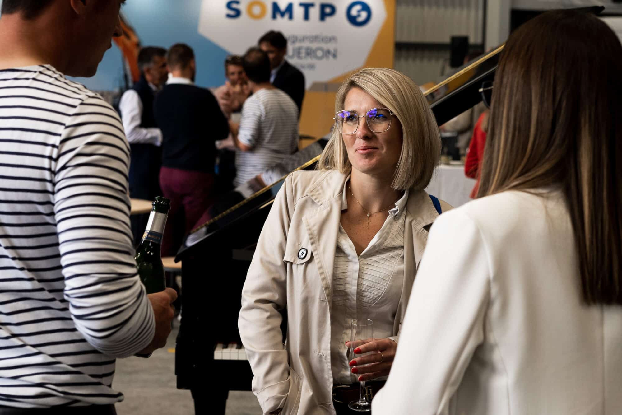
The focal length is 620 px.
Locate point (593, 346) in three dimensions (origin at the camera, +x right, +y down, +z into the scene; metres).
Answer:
(0.40, 0.20, 0.88)

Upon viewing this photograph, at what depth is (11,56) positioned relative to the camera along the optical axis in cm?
96

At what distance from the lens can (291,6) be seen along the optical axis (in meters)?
7.52

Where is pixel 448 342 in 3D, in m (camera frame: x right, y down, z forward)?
(0.19, 0.19, 0.86)

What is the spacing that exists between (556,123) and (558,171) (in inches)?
2.7

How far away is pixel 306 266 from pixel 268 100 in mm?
3155

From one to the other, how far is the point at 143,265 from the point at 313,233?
48 cm

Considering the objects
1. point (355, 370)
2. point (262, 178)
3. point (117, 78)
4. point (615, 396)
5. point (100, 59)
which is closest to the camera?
point (615, 396)

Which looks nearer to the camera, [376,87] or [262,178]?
[376,87]

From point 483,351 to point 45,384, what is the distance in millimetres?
648

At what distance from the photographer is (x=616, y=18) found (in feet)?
19.6

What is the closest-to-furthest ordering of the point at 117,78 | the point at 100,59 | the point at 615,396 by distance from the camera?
the point at 615,396
the point at 100,59
the point at 117,78

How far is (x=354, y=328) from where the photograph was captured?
1.56 metres

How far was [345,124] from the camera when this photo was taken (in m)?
1.79

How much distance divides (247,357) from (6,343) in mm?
937

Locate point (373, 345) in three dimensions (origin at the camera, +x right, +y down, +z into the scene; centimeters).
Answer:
(16, 34, 153)

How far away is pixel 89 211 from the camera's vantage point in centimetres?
87

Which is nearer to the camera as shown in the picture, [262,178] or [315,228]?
[315,228]

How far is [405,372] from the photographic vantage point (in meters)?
0.89

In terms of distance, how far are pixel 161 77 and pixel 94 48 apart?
4.84 metres

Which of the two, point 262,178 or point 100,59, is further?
point 262,178

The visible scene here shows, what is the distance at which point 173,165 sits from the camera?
15.8 feet

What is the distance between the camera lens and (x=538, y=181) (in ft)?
2.92
